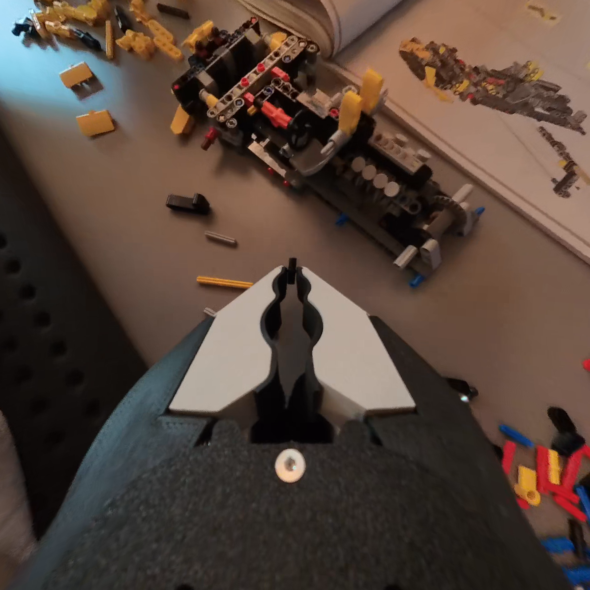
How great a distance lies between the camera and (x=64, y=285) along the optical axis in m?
0.159

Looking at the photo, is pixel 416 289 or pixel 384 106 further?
pixel 384 106

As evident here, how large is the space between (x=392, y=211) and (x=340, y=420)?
136mm

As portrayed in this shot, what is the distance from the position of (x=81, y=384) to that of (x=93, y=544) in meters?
0.136

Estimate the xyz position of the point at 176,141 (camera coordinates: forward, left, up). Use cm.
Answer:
(19.7, 9.4, 12.2)

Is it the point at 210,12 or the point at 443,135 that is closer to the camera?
the point at 443,135

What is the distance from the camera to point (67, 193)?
0.191m

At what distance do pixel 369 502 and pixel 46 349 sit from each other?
191mm

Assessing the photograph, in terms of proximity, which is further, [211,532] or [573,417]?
[573,417]

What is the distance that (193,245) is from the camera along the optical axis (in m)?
0.179

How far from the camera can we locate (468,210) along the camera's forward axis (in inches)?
5.99

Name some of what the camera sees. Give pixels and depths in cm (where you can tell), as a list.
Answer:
- yellow axle [223, 282]: 16.8 cm
- small black pin [292, 270]
- dark perforated panel [48, 319]: 15.1 cm
- short grey axle [220, 238]: 17.4 cm

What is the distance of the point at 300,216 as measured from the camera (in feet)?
0.589

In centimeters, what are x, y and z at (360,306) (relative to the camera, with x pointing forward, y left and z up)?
(16.5, -4.4, -0.8)

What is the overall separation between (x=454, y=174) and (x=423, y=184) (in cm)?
5.9

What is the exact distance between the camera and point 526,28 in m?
0.199

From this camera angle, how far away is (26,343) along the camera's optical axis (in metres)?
0.148

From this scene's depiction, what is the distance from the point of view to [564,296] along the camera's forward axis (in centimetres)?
15.9
